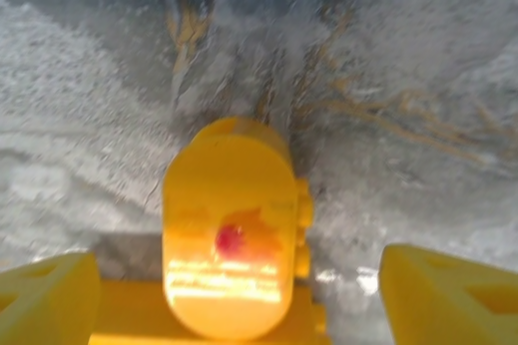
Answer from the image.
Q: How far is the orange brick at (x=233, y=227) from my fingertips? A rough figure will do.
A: 16 millimetres.
